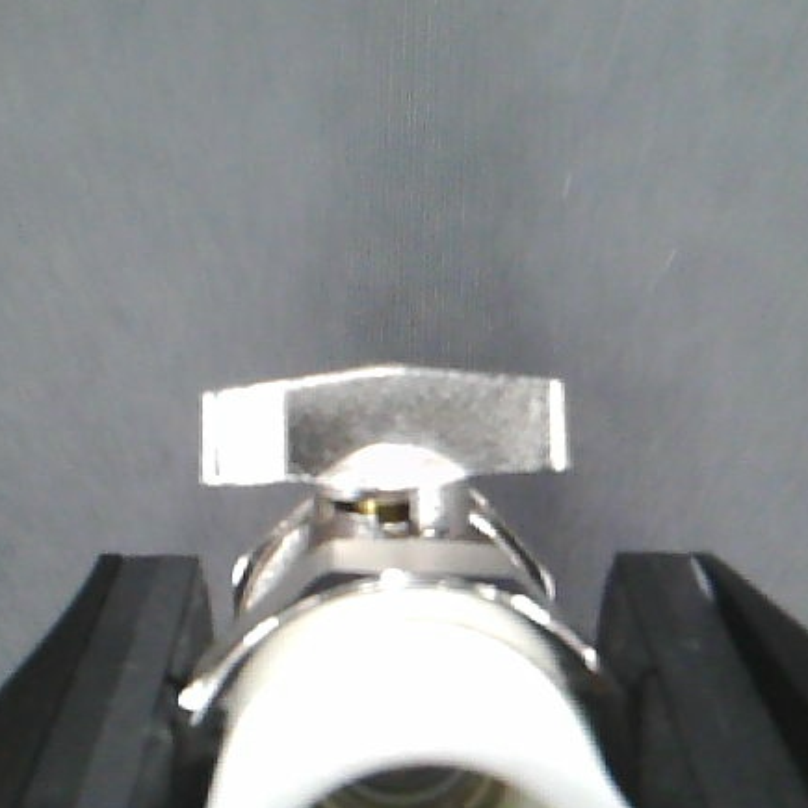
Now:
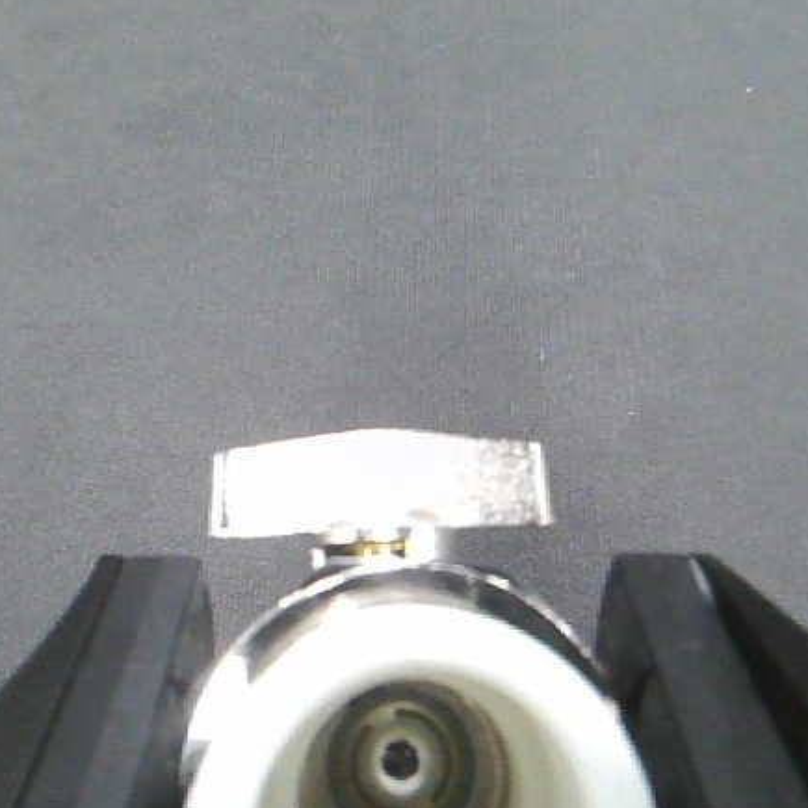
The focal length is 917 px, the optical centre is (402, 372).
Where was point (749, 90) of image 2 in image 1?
out of view
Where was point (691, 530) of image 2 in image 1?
[733, 403]
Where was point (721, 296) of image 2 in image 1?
[789, 104]
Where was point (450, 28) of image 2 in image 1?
out of view
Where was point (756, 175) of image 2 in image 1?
out of view
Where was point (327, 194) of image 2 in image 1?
out of view
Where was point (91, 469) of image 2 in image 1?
[27, 329]
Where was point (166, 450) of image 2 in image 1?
[115, 306]
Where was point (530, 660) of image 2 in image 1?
moved
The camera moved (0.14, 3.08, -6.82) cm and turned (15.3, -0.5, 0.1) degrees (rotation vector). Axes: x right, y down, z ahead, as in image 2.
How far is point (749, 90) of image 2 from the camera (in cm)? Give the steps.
Same point in image 1: out of view, so can't triangulate
Depth by eye ~ 52.3 cm
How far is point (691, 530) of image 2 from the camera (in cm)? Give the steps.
Same point in image 1: (733, 403)
Lens distortion: small
Corrected for the turn = (733, 403) rotated by (-15.3, 0.5, -0.1) degrees = (758, 656)
Disparity in y = 656 - 530 = 126 px
Pixels from centre = 656 - 372 = 284 px
Depth = (focal length * move down - pixels from centre * move ahead) / disparity = (917 * 3.08 - 284 * (-6.82)) / 126 = (2824.36 - (-1936.88)) / 126 = 4761.24 / 126 = 37.8 cm
